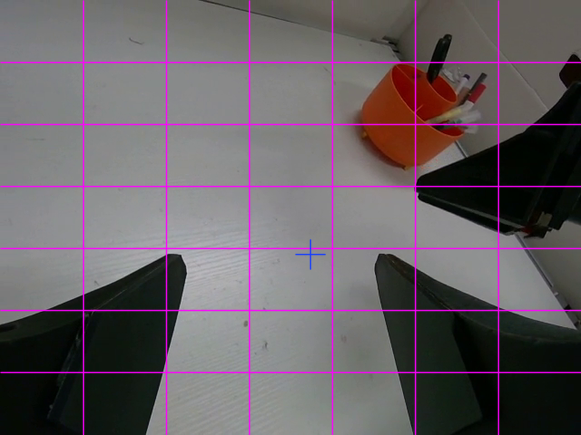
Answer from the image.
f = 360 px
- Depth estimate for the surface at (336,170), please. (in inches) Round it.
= 20
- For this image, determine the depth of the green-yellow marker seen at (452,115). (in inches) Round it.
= 21
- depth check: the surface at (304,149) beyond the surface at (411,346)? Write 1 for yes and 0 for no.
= 1
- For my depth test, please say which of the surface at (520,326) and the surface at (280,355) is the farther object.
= surface at (280,355)
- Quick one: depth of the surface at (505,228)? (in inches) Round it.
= 12
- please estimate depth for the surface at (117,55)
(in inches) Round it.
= 16
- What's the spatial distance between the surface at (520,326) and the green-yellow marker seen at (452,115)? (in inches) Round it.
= 21
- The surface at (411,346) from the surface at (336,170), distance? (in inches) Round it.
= 16
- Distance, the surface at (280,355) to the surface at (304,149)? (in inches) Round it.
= 11
